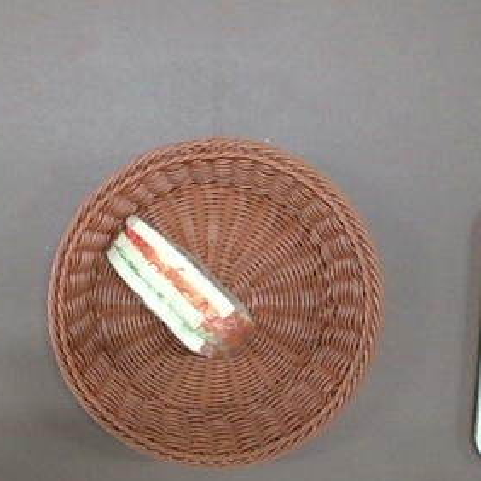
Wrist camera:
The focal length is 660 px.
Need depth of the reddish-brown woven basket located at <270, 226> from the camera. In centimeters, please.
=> approximately 61.0 centimeters
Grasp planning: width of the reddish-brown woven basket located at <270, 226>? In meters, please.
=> approximately 0.291 meters
